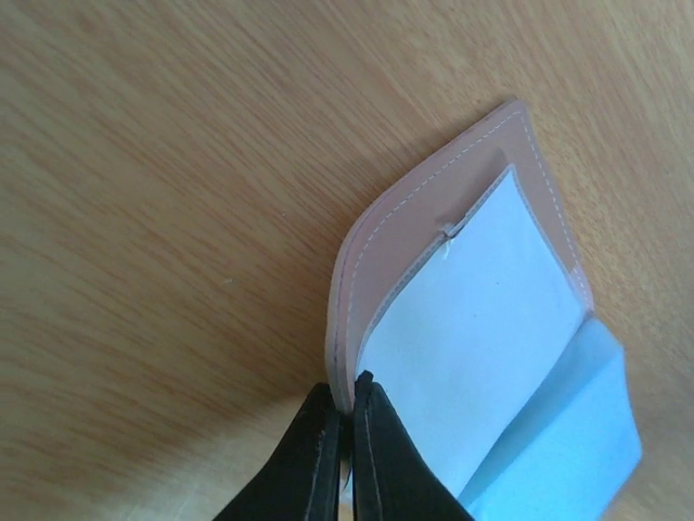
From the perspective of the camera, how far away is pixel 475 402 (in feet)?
0.421

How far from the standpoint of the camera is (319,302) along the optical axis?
0.102 meters

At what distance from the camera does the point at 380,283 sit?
4.21 inches

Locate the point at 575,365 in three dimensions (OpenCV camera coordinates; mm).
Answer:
(82, 38, 150)

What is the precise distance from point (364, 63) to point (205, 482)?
0.103 meters

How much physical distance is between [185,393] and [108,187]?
0.045 m

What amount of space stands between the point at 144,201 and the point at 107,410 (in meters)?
0.042

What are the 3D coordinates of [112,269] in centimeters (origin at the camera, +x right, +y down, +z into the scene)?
(-4.4, 0.2, 8.1)

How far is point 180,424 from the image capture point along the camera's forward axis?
90 millimetres

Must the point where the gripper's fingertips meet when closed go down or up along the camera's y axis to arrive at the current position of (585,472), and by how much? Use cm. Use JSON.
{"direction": "down", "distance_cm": 4.7}

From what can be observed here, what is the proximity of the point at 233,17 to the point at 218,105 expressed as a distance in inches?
0.72

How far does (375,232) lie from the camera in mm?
105

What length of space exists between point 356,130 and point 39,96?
63 millimetres

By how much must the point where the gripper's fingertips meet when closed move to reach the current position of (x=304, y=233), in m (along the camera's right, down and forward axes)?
(-0.010, -0.039, 0.003)

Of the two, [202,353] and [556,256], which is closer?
[202,353]

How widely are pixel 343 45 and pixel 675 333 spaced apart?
193 mm

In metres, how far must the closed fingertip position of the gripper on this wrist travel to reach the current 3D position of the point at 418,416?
0.031

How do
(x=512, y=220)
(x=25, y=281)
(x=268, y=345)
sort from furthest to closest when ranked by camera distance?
1. (x=512, y=220)
2. (x=268, y=345)
3. (x=25, y=281)

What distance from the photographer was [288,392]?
0.101 meters

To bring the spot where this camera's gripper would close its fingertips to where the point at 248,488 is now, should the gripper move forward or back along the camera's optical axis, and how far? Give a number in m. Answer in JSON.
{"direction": "back", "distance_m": 0.040}

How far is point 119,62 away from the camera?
7.8 cm

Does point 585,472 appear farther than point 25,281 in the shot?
Yes

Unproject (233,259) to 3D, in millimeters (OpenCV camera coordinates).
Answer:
(-24, 1, 92)

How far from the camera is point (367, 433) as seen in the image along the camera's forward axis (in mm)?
73

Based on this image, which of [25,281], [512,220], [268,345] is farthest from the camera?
[512,220]

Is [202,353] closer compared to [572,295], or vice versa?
[202,353]

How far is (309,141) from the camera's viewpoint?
97mm
